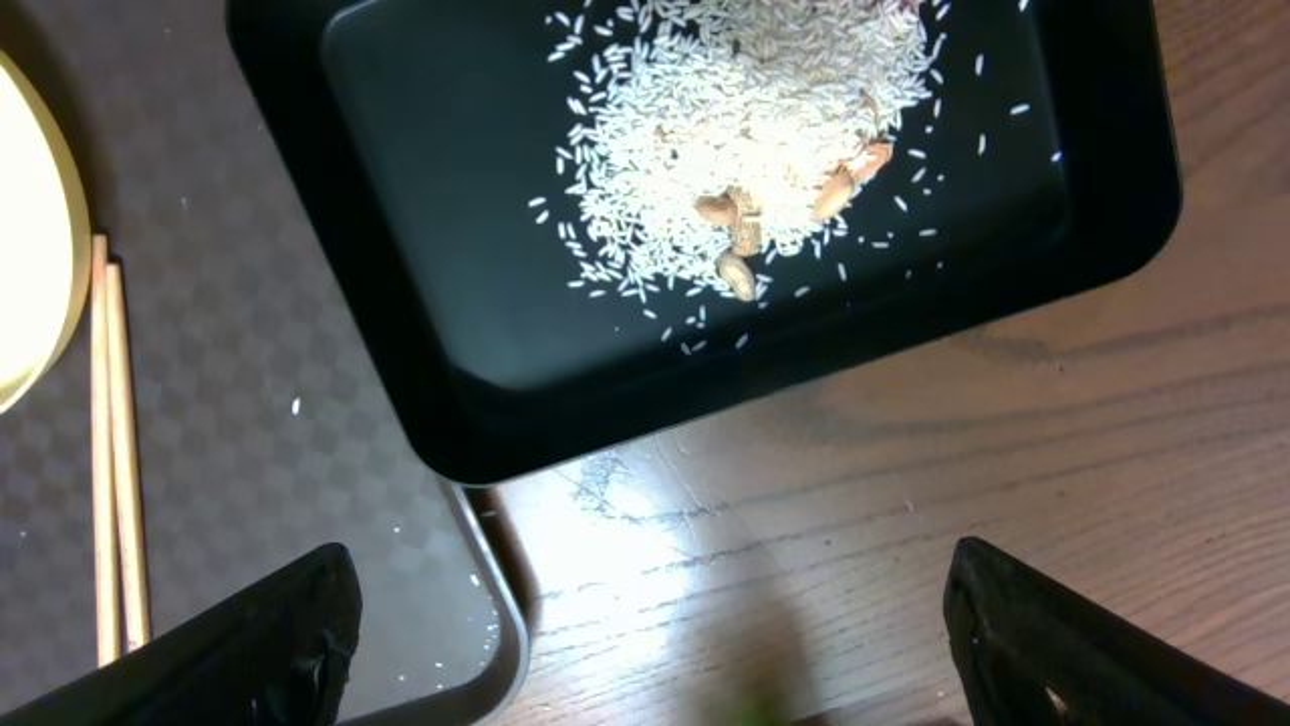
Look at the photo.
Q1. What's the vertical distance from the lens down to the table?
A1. The camera is 256 mm above the table.

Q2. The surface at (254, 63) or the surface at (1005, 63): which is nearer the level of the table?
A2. Of the surface at (254, 63) and the surface at (1005, 63), the surface at (1005, 63) is lower.

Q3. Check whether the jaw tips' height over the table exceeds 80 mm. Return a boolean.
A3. True

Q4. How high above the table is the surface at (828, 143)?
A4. The surface at (828, 143) is 16 mm above the table.

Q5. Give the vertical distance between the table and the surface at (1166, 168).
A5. Measured up from the table, the surface at (1166, 168) is at 37 mm.

